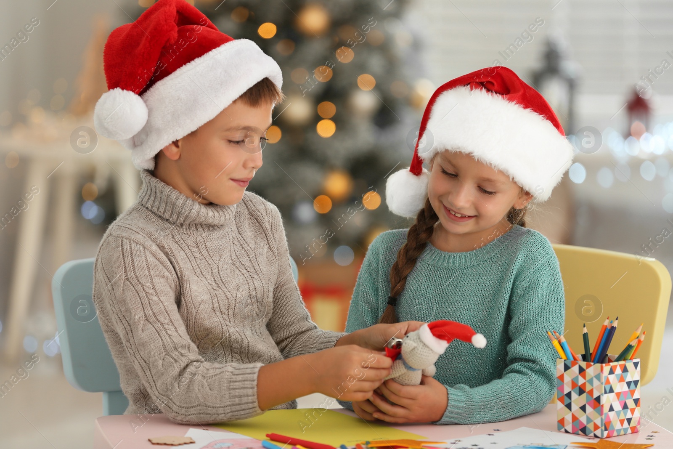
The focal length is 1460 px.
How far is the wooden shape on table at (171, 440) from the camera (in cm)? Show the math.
Edges: (148, 440), (194, 440)
Real size across the view ≈ 6.1 cm
Size in pixels = 194 - 148 = 46 px
Distance from the camera = focal length · real size / size in pixels = 1460 · 6.1 / 46 = 193.6 cm
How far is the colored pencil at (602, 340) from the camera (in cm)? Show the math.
Edges: (609, 319), (592, 362)
Real size across the view ≈ 6.2 cm
Size in pixels = √((609 - 592)² + (362 - 319)²) = 46 px
Distance from the camera = focal length · real size / size in pixels = 1460 · 6.2 / 46 = 196.8 cm
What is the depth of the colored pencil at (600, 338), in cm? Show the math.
Edges: (609, 317), (592, 360)
Real size across the view ≈ 6.2 cm
Size in pixels = √((609 - 592)² + (360 - 317)²) = 46 px
Distance from the camera = focal length · real size / size in pixels = 1460 · 6.2 / 46 = 196.8 cm
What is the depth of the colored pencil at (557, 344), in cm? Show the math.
Edges: (547, 331), (566, 359)
Real size across the view ≈ 4.6 cm
Size in pixels = √((566 - 547)² + (359 - 331)²) = 34 px
Distance from the camera = focal length · real size / size in pixels = 1460 · 4.6 / 34 = 197.5 cm
